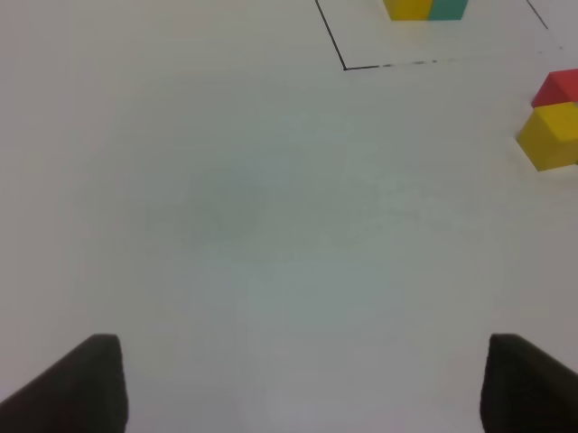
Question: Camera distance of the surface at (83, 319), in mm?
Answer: 350 mm

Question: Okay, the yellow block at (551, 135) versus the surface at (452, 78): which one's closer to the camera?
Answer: the yellow block at (551, 135)

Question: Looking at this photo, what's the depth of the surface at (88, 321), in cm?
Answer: 34.9 cm

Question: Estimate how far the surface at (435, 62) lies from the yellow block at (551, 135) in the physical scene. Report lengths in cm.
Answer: 14.2 cm

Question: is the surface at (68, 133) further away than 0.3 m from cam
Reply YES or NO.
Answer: YES

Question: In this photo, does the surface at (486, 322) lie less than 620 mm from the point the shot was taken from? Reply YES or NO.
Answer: YES

